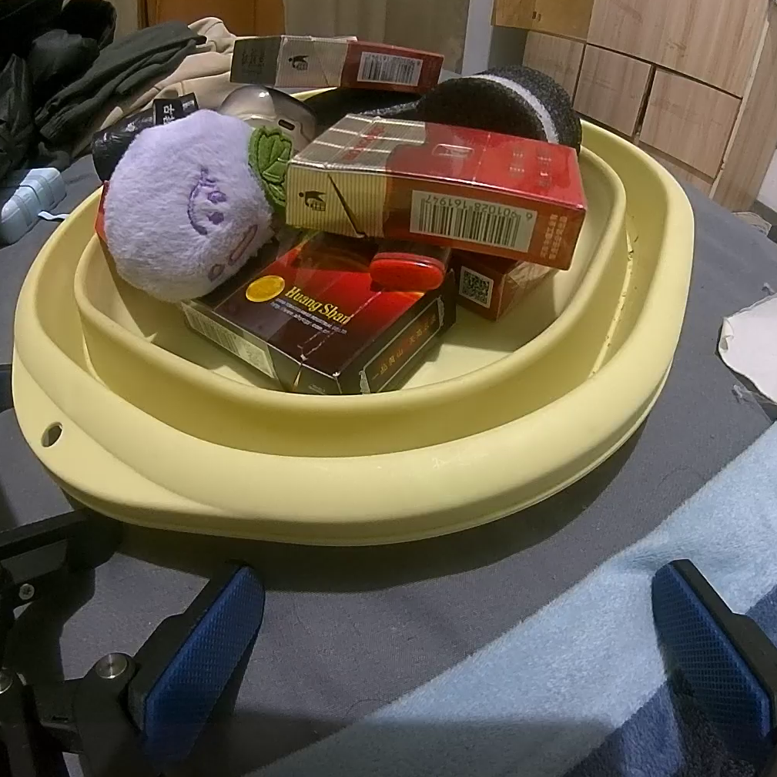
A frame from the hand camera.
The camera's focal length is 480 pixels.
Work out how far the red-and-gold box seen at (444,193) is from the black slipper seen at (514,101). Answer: 8.7 centimetres.
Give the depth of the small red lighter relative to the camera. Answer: 12.8 centimetres.
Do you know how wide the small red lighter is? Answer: 2.2 centimetres.
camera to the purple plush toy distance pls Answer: 11.7 centimetres.
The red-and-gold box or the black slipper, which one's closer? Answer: The red-and-gold box.
